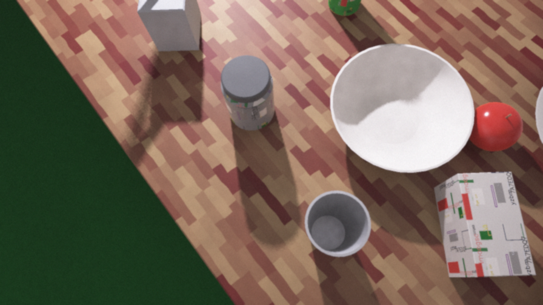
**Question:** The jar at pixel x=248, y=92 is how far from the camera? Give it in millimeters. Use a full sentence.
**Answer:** The depth at the jar at pixel x=248, y=92 is 469 mm.

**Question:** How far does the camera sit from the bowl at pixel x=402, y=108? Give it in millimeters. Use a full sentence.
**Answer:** The range from the camera to the bowl at pixel x=402, y=108 is 566 mm.

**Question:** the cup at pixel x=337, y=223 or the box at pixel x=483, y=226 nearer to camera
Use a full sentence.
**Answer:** In this photo, of the cup at pixel x=337, y=223 and the box at pixel x=483, y=226, the one closer to the camera is the box.

